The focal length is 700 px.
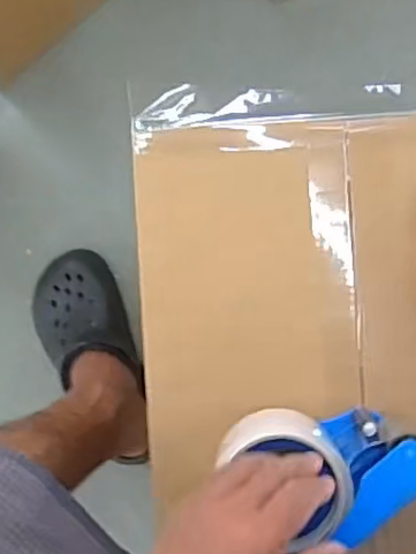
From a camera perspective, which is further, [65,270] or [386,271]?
[65,270]

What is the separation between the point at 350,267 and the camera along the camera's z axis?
0.519m

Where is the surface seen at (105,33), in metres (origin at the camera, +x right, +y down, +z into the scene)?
(-0.112, -0.268, 0.814)

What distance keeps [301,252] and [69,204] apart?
0.395 m

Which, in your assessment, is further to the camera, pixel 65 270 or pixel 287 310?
pixel 65 270

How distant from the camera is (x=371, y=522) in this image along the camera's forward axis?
16.84 inches

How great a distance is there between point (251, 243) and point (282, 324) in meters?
0.065

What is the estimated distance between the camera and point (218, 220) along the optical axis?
535mm

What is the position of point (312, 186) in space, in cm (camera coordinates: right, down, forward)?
(7.8, -6.8, 52.6)

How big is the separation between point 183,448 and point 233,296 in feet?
0.396

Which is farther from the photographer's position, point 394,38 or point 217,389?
point 394,38

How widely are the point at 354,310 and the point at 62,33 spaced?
0.496 m

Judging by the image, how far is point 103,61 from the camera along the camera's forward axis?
82.0 centimetres

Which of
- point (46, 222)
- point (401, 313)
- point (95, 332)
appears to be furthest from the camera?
point (46, 222)

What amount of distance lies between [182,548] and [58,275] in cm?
48.4

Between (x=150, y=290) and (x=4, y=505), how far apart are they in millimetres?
191

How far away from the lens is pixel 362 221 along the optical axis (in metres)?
0.519

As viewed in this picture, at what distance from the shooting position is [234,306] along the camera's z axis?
531 millimetres

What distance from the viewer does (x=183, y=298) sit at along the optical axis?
53.4 centimetres

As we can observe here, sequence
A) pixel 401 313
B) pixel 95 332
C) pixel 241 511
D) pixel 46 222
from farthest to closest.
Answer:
pixel 46 222
pixel 95 332
pixel 401 313
pixel 241 511

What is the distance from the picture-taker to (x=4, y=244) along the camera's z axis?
855 mm

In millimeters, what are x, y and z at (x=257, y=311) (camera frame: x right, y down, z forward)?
(38, 26, 530)

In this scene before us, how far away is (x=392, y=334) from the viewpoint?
51.3 centimetres
